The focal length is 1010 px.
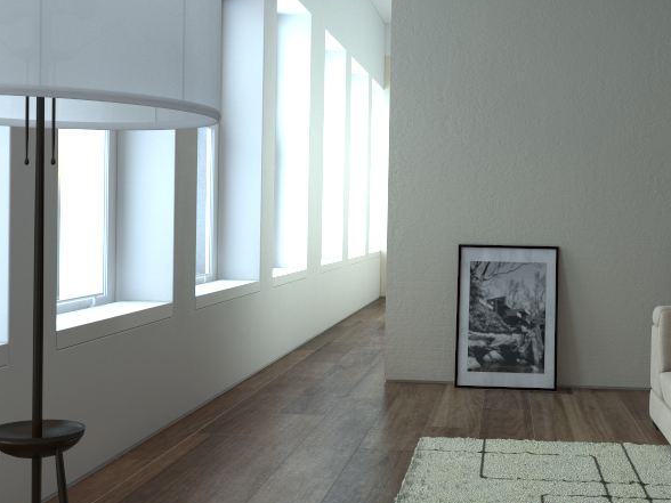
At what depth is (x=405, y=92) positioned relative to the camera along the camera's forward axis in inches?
279

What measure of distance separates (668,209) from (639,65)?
1.01m

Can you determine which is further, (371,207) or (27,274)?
(371,207)

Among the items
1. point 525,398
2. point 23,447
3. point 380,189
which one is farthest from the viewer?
point 380,189

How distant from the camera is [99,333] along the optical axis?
4.69m

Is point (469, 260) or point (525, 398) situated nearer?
point (525, 398)

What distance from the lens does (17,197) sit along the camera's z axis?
3.90m

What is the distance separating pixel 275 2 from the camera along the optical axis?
7874 millimetres

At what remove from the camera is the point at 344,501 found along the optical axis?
4169mm

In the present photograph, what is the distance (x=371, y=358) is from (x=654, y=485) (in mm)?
4159

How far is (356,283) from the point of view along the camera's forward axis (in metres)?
12.4

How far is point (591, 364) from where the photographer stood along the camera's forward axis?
273 inches

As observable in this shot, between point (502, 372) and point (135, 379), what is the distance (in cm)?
276

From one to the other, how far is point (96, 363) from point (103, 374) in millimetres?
102

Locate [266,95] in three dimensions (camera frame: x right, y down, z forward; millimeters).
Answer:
(-511, -1171, 7656)

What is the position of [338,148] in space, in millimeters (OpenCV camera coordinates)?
(37, -1142, 11294)

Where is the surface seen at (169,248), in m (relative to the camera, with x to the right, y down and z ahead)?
(-0.90, -0.02, 5.67)

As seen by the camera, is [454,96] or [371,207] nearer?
[454,96]

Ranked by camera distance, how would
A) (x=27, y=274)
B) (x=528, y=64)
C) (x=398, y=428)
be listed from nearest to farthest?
1. (x=27, y=274)
2. (x=398, y=428)
3. (x=528, y=64)

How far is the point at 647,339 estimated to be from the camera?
687 centimetres

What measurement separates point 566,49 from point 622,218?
124 centimetres

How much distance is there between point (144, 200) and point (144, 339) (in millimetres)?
853

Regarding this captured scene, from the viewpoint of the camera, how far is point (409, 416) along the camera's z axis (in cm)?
592
